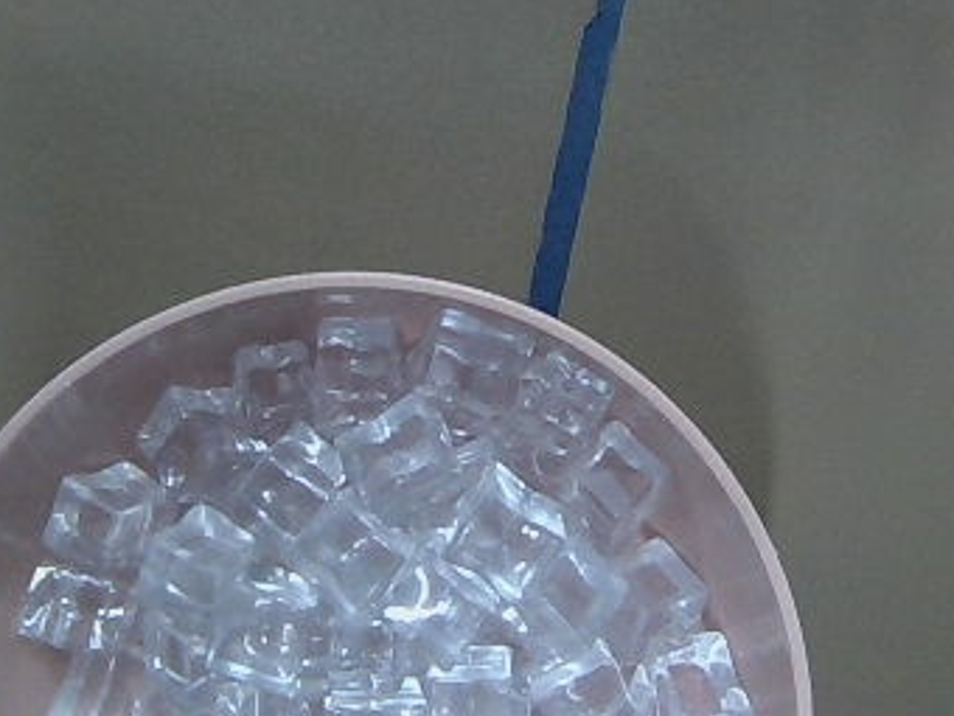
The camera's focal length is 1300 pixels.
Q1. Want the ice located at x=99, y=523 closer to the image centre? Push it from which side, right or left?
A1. left

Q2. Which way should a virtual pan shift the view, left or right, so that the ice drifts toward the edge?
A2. right

